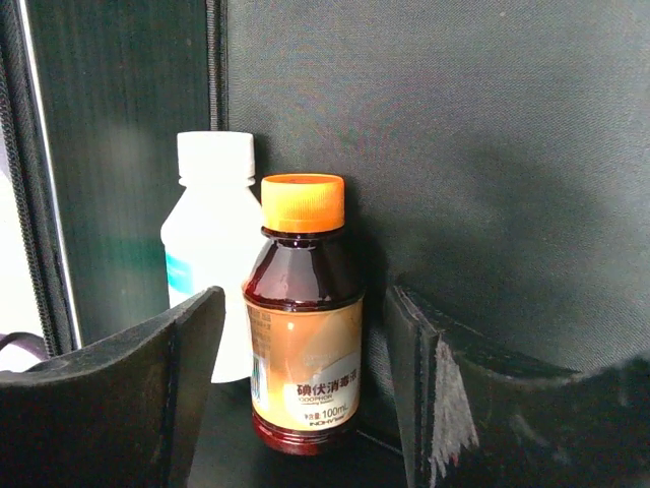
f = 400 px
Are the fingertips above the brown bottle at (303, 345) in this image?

yes

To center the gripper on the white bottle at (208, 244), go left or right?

left

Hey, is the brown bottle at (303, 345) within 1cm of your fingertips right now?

no

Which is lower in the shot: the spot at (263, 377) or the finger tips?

the spot at (263, 377)

